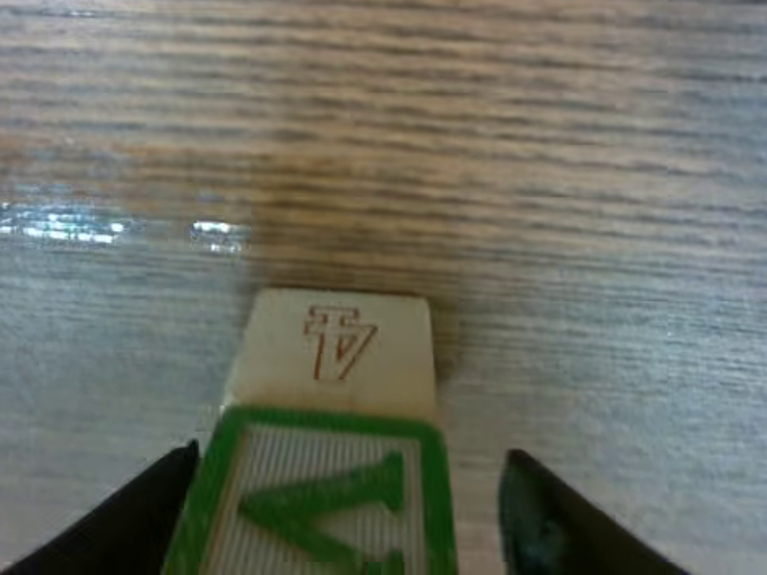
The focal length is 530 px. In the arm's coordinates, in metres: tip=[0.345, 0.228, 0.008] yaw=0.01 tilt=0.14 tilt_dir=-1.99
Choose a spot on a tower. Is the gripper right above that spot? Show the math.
Tower: at (334, 355)
Where the gripper would land: (355, 396)
Gap right in the image ≈ -0.003 m
Gap up in the image ≈ 0.026 m
Image right, in the arm's axes = (cos(yaw), sin(yaw)) = (cos(0.01), sin(0.01)) = (1.000, 0.010)
Image up, in the arm's axes = (-sin(yaw), cos(yaw)) = (-0.010, 1.000)
Move = gap right × image right + gap up × image up = -0.003 × (1.000, 0.010) + 0.026 × (-0.010, 1.000) = (-0.003, 0.026) m
Goal = tip + move = (0.345, 0.228) + (-0.003, 0.026) = (0.342, 0.254) m
Length of the move = √((-0.003)² + 0.026²) = 0.026 m
Lined up (within 0.02 m)? 0.026 ≥ 0.02, so no
